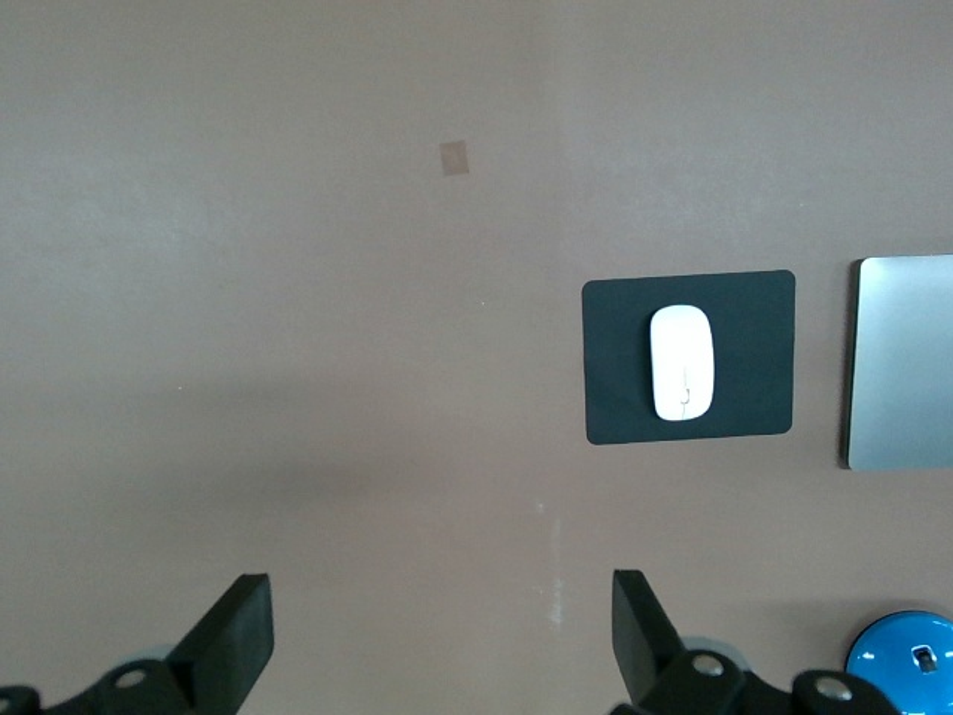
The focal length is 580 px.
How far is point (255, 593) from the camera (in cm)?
13.9
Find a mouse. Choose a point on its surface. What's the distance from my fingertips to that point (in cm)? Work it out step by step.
Where the fingertips would meet: pixel (444, 582), depth: about 16.4 cm
Mouse: pixel (682, 361), depth: about 54.7 cm
Forward = object depth - fingertip depth = 54.7 - 16.4 = 38.3 cm
Right of the fingertips: about 20.2 cm
Down from the fingertips: about -6.5 cm
Distance = sqrt(forward^2 + right^2 + down^2) = sqrt(38.3^2 + 20.2^2 + (-6.5)^2) = 43.8 cm
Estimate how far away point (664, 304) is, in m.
0.55
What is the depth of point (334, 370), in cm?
56.1
